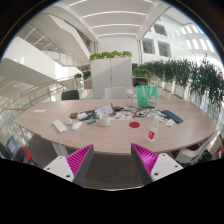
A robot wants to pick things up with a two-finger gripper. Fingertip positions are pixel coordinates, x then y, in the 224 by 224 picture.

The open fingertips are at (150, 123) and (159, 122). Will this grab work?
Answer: Yes

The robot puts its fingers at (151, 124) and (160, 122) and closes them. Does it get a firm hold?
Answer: Yes

